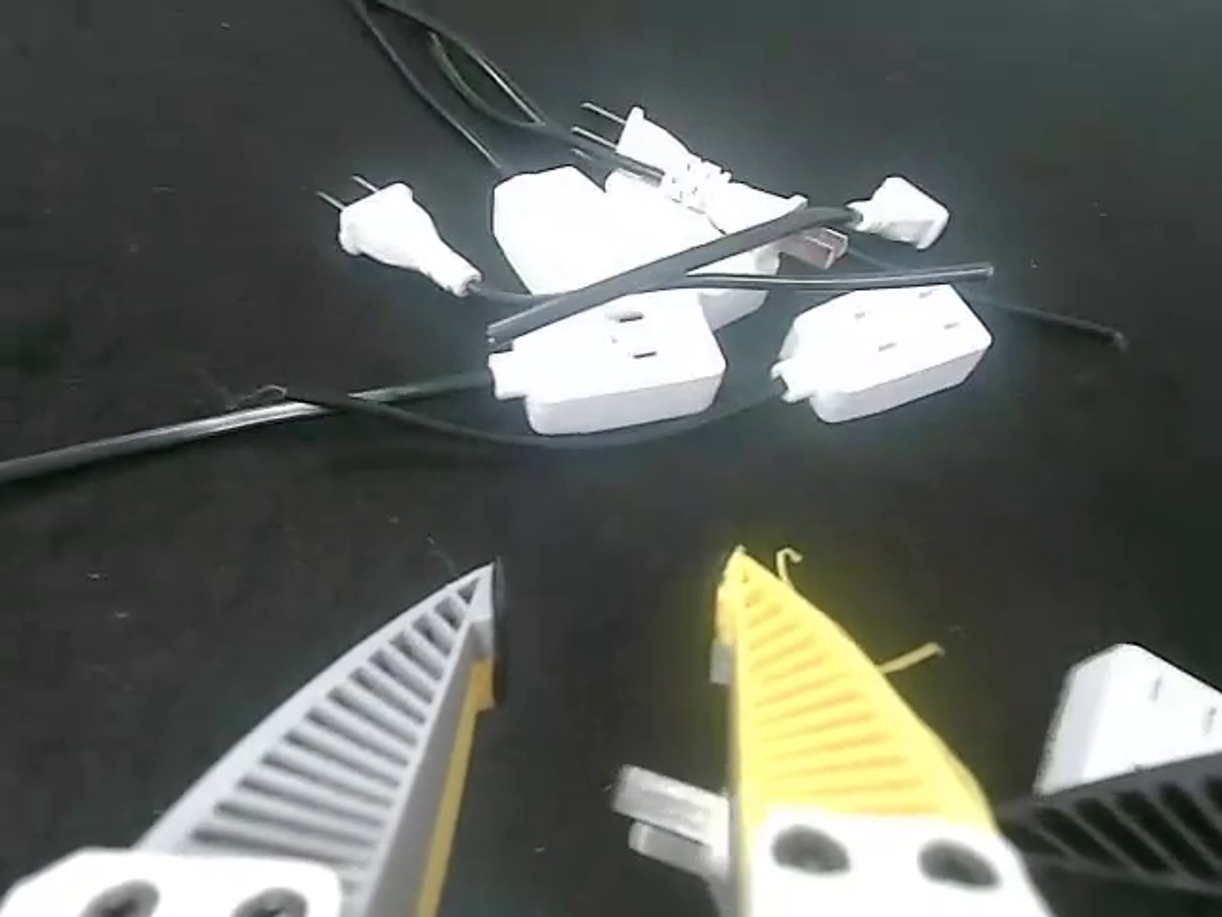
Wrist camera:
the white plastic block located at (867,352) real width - 32 millimeters.
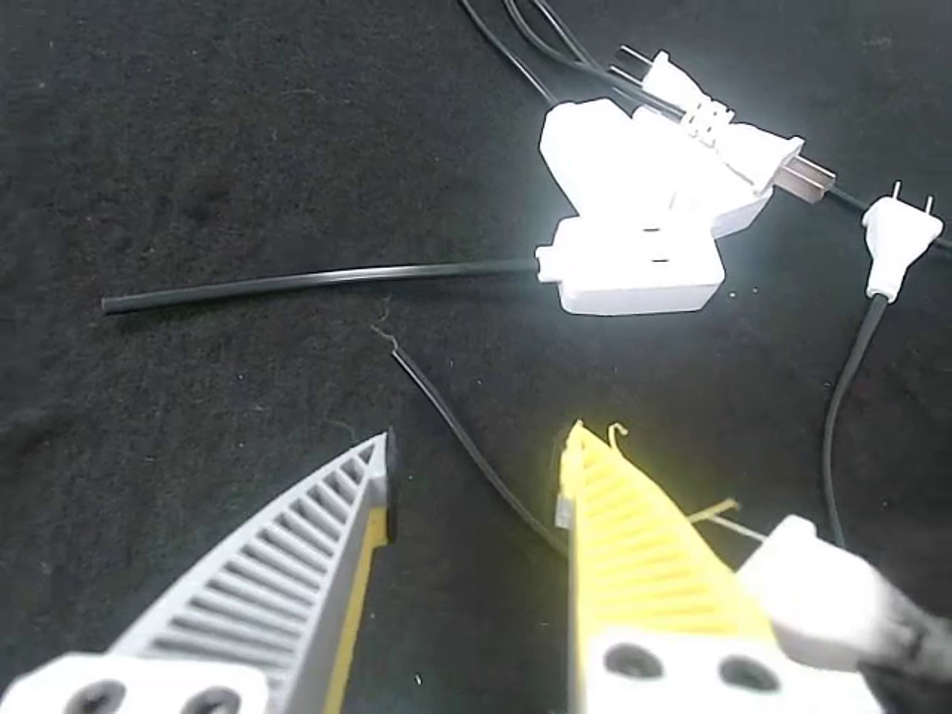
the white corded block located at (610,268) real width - 26 millimeters.
